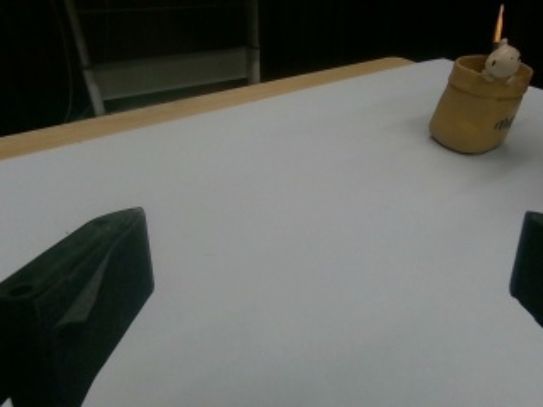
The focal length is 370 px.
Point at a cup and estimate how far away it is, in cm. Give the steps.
Pixel: (477, 105)
Edges: (453, 66), (523, 97)
Size in pixels = √((523 − 453)² + (97 − 66)²) = 77 px
True size ≈ 7.2 cm
Distance from the camera = focal length × true size / size in pixels = 370 × 7.2 / 77 = 34.6 cm
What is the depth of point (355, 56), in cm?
152.6
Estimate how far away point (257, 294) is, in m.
0.22
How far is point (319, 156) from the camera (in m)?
0.36
